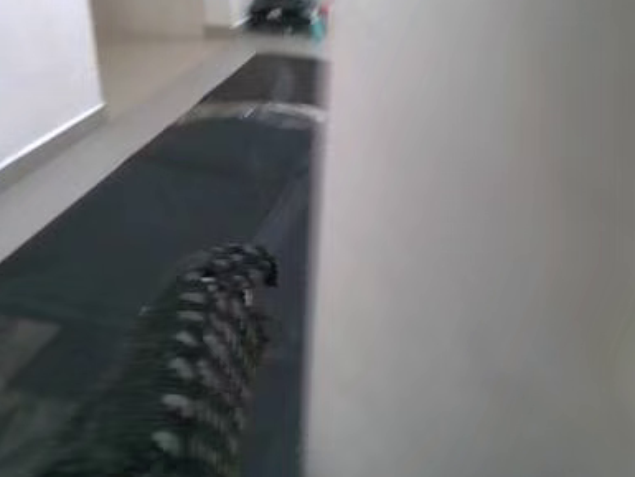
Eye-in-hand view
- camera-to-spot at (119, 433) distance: 6 centimeters.
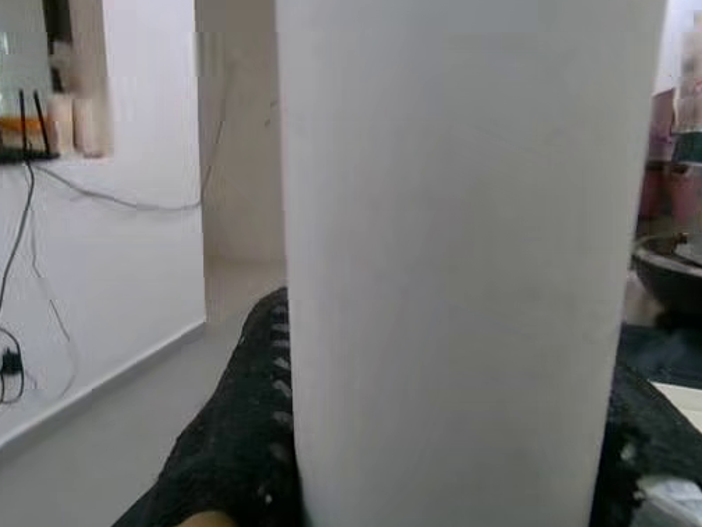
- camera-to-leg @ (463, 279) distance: 5 centimeters.
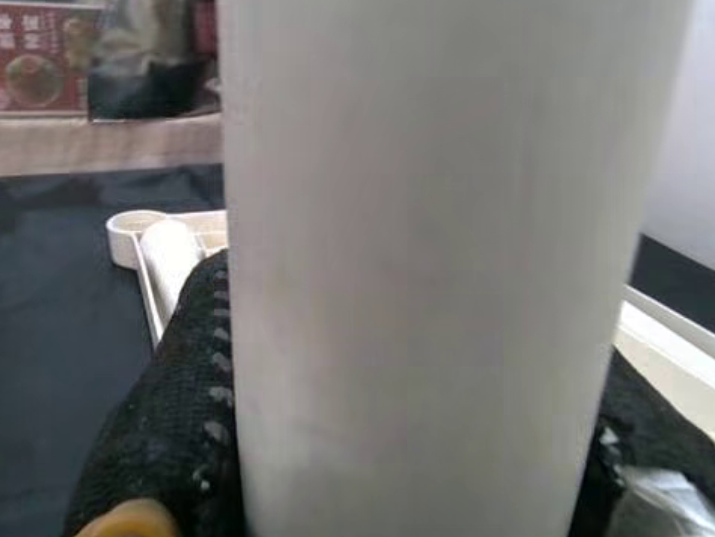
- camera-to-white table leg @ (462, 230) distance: 5 centimeters.
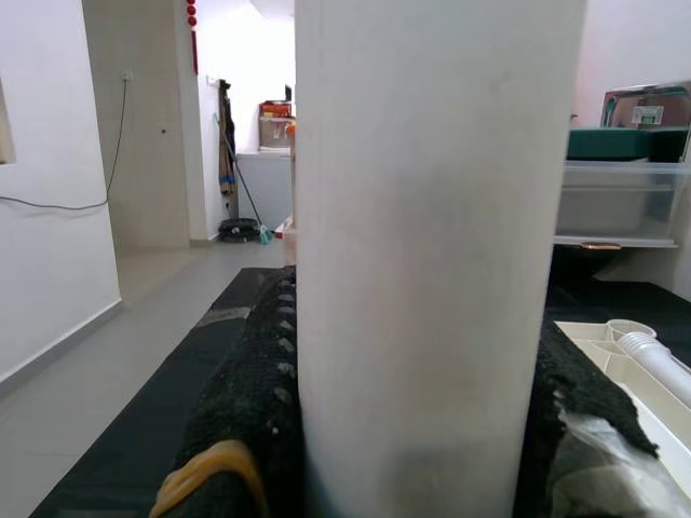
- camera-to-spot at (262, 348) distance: 6 centimeters.
